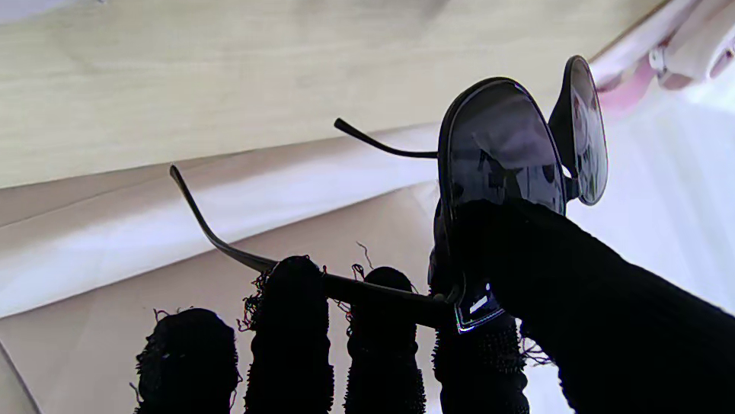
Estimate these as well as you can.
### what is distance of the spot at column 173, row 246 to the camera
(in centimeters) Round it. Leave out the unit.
38

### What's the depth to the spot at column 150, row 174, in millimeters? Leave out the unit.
379

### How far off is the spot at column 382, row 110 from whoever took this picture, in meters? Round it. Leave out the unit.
0.37

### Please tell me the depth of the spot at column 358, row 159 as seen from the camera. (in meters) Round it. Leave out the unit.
0.43

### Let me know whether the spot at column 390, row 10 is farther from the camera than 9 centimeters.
Yes.

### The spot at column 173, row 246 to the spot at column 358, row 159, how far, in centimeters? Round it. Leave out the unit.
19

